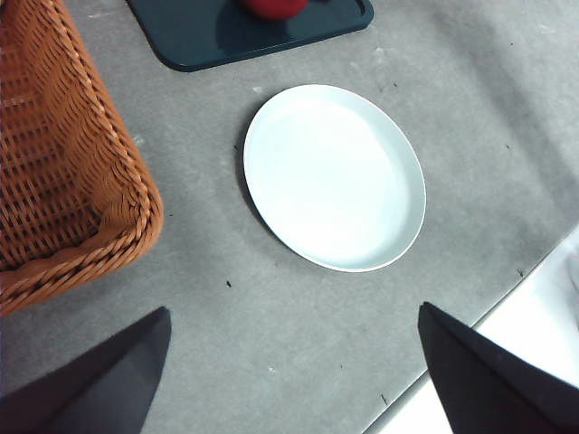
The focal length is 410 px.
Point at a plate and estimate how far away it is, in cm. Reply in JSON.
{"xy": [335, 176], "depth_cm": 39.5}
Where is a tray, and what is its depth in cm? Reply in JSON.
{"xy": [226, 36], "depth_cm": 40.1}
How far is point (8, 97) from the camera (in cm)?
30.1
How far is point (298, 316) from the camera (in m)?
0.338
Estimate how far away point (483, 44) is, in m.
0.566
